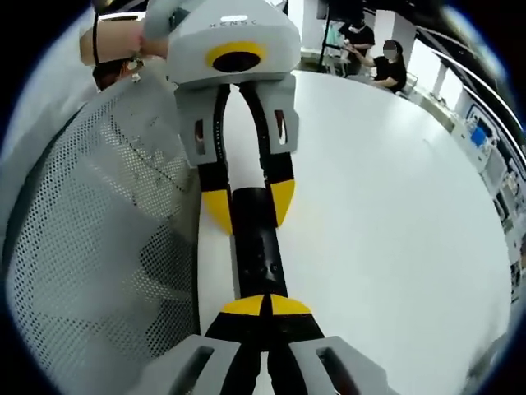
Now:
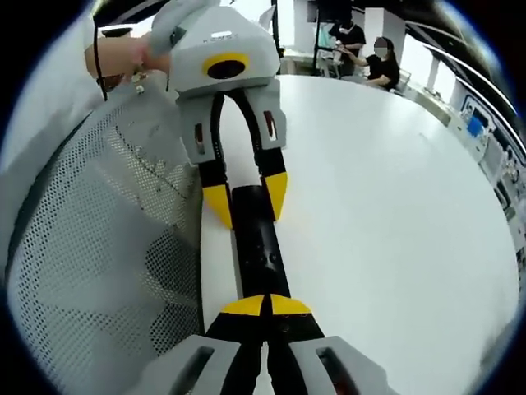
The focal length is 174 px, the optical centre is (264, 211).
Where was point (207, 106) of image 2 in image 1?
[210, 101]
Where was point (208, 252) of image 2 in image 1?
[206, 251]
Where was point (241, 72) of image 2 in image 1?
[254, 65]
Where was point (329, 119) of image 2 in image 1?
[335, 119]
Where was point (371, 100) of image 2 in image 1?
[377, 102]
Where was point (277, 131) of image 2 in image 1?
[287, 133]
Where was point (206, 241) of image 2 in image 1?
[204, 240]
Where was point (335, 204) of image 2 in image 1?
[338, 208]
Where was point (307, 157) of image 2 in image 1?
[312, 157]
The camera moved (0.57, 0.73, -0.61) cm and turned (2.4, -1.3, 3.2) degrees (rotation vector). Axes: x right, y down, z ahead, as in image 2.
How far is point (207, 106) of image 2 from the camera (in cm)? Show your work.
Match in image 1: (210, 101)
Lens distortion: too large to triangulate
Depth ~ 11.9 cm
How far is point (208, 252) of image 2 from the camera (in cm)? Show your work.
Match in image 1: (206, 251)
Lens distortion: small
Corrected for the turn = (206, 251) rotated by (-2.4, 1.3, -3.2) degrees = (212, 262)
Parallax in y = 262 - 252 = 10 px
Pixels from centre = 262 - 211 = 51 px
Depth = (focal length * move down - pixels from centre * move ahead) / parallax = (174 * 0.73 - 51 * (-0.61)) / 10 = (127.02 - (-31.11)) / 10 = 158.13 / 10 = 15.8 cm
